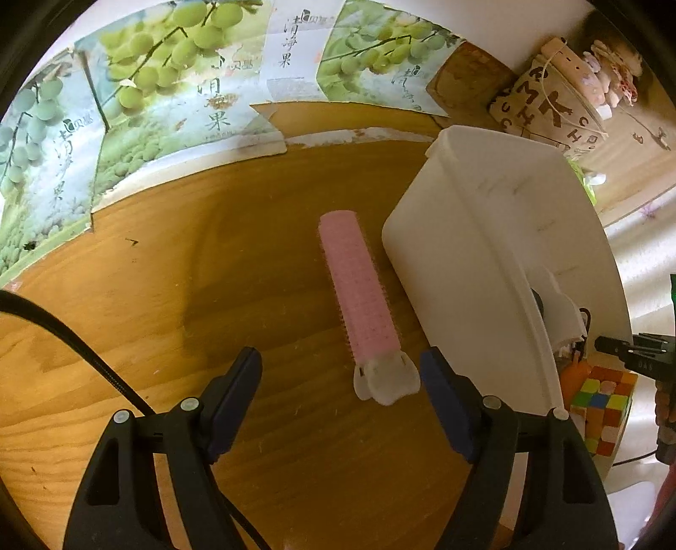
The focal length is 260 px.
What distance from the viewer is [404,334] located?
0.158 meters

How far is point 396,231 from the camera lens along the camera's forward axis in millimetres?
146

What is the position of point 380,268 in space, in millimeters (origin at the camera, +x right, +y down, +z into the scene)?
(27, -9, 166)

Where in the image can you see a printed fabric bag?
[549,109]

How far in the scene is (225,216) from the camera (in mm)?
145

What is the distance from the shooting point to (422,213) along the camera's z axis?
0.119m

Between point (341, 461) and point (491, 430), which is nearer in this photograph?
point (491, 430)

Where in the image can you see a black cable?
(75, 346)

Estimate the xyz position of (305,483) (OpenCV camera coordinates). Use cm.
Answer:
(-1.9, 11.3, 11.4)

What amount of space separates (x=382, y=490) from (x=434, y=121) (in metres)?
0.350

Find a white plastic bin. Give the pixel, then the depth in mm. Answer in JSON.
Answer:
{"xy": [472, 237], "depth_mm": 94}

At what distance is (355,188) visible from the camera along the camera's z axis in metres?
0.179

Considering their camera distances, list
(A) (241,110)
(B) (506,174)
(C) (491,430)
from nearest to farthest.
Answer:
(C) (491,430) → (A) (241,110) → (B) (506,174)

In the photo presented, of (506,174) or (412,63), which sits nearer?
(506,174)

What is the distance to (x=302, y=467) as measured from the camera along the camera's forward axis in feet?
0.382

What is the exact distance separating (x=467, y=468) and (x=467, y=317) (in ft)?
0.431

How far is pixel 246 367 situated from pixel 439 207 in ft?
0.341

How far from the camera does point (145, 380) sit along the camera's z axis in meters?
0.105

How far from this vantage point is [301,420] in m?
0.125

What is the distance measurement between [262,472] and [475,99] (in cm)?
51.5
